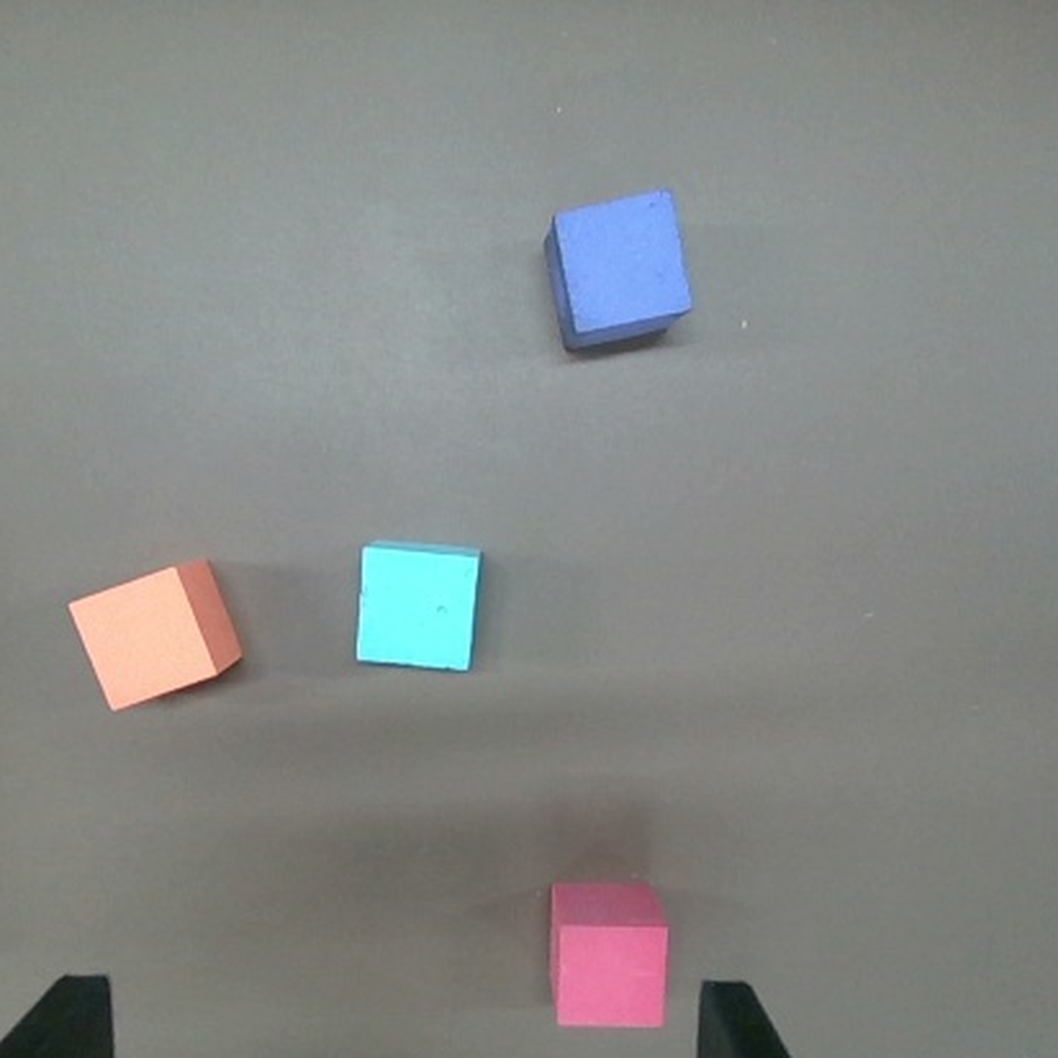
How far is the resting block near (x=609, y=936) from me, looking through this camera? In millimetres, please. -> 536 mm
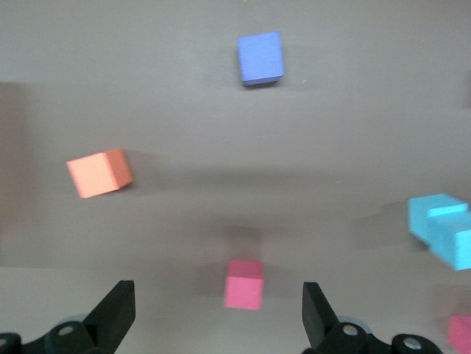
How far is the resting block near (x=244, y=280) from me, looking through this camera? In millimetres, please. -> 475 mm
